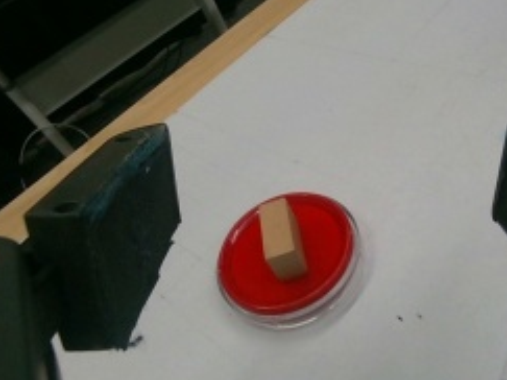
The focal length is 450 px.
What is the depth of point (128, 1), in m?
1.54
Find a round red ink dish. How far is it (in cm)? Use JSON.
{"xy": [280, 303], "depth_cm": 22.0}
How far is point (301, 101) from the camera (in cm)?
35.3
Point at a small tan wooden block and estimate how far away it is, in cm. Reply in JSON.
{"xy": [280, 232], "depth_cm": 22.1}
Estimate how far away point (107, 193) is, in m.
0.08
